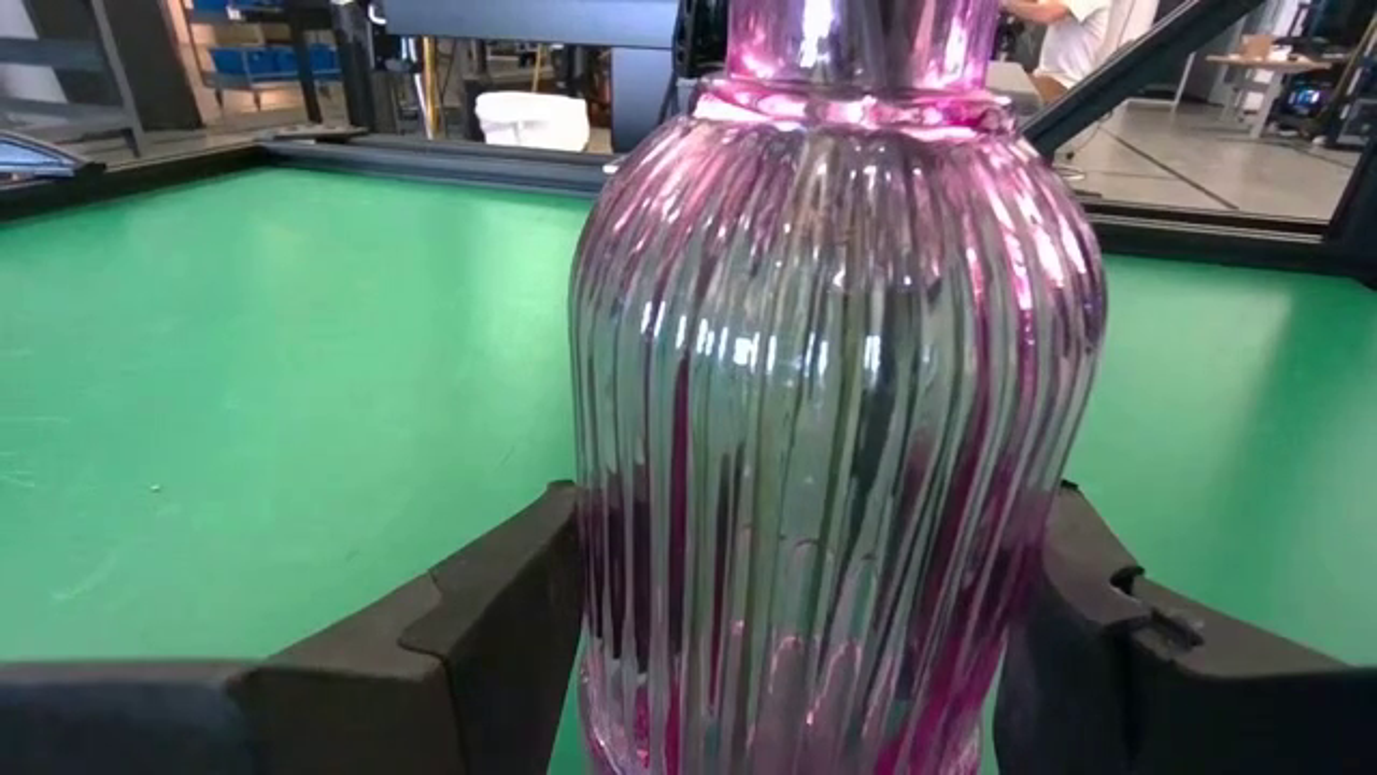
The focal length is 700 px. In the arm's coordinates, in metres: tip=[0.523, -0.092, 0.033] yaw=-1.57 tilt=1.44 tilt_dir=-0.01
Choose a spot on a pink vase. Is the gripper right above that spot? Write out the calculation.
Pink vase: at (827, 410)
Going straight down, the gripper lands at: (730, 708)
Gap right in the picture ~ 0.001 m
Gap up in the picture ~ -0.029 m (measured parallel to the ground, though from here the point appears above the landing spot)
Picture right, in the arm's axes = (cos(yaw), sin(yaw)) = (cos(-1.57), sin(-1.57)) = (0.001, -1.000)
Picture up, in the arm's axes = (-sin(yaw), cos(yaw)) = (1.000, 0.001)
Move = gap right * picture right + gap up * picture up = 0.001 * (0.001, -1.000) + (-0.029) * (1.000, 0.001) = (-0.029, -0.001) m
Goal = tip + move = (0.523, -0.092) + (-0.029, -0.001) = (0.494, -0.093) m
Distance to move = sqrt((-0.029)**2 + (-0.001)**2) = 0.029 m
Lined up (within 0.02 m)? 0.029 >= 0.02, so no
